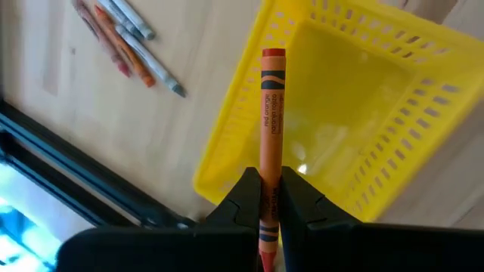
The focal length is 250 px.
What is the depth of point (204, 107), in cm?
22.4
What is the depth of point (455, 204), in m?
0.175
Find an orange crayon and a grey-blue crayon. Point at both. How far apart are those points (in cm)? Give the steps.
Orange crayon: pixel (273, 87), depth: about 8.2 cm
Grey-blue crayon: pixel (141, 51), depth: about 22.4 cm
Gap across the image: about 12.1 cm
Depth gap = 22.4 - 8.2 = 14.2 cm
Total distance = sqrt(gap across the image^2 + depth gap^2) = sqrt(12.1^2 + 14.2^2) = 18.7 cm
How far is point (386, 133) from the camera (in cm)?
16.6
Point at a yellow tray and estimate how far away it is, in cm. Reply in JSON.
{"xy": [386, 70], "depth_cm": 16.5}
